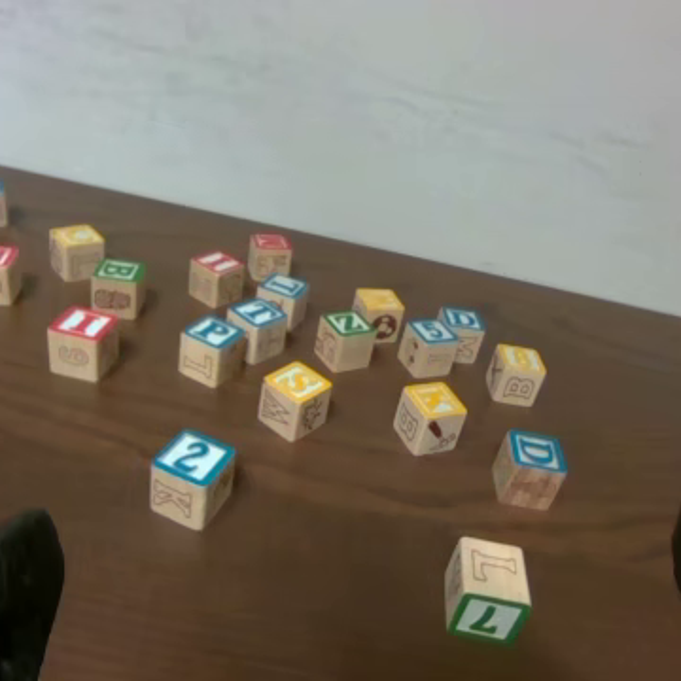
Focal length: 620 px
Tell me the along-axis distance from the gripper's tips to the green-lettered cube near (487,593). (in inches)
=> 4.8 inches
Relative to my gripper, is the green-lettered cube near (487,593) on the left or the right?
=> right
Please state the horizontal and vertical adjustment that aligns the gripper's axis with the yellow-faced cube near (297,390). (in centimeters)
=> left by 3.7 centimeters and down by 10.1 centimeters
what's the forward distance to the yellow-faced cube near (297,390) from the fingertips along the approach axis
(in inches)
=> 9.2 inches
